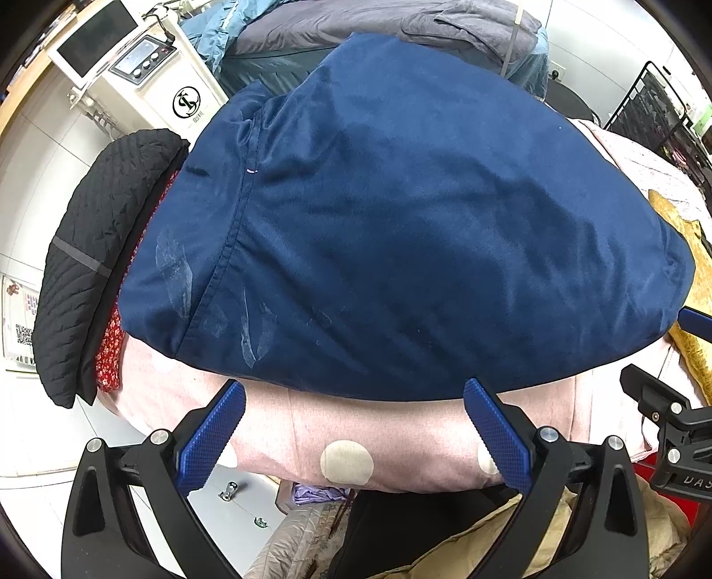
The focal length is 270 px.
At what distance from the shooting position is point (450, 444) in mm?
345

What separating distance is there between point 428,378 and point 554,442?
15.2cm

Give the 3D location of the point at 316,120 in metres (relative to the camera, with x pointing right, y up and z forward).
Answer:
(-0.026, 0.120, 0.155)

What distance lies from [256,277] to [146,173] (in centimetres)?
39.2

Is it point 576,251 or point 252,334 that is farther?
point 252,334

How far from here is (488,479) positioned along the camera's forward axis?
1.105ft

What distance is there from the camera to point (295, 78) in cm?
96.9

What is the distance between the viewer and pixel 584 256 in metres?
0.14

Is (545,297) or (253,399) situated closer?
(545,297)

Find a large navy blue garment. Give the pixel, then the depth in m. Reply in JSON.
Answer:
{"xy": [401, 232], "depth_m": 0.160}

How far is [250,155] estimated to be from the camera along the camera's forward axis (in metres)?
0.17

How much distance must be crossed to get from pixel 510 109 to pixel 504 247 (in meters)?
0.10

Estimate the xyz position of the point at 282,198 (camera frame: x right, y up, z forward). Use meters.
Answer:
(-0.048, 0.067, 0.170)

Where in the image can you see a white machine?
(147, 71)

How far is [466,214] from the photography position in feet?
0.49

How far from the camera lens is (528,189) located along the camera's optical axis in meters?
0.14

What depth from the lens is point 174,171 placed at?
1.316 feet

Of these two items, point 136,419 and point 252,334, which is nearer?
point 252,334

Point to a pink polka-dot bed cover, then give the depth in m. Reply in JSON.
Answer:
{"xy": [378, 446], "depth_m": 0.357}

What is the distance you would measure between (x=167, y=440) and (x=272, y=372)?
17.6 centimetres
